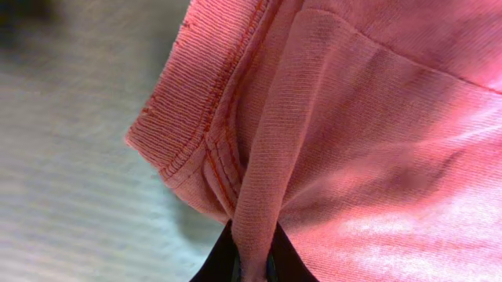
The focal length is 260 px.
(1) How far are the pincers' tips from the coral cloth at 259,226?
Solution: 20 millimeters from the fingertips.
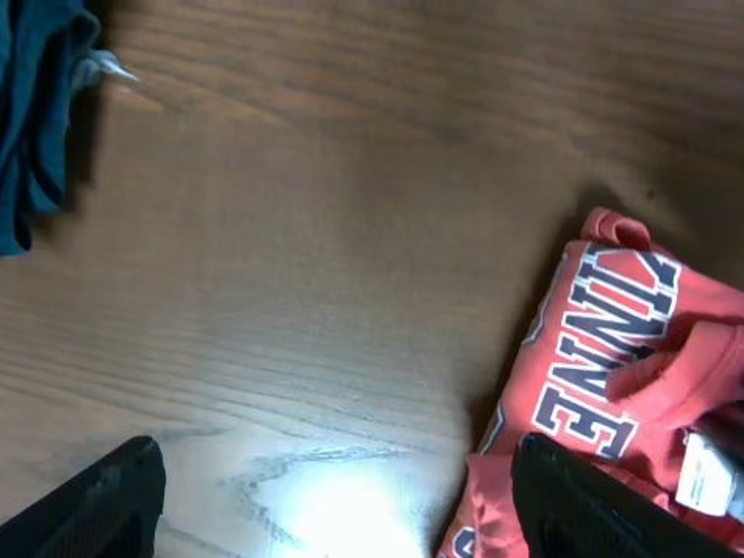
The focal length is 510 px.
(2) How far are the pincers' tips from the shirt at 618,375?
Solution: 181 millimeters from the fingertips.
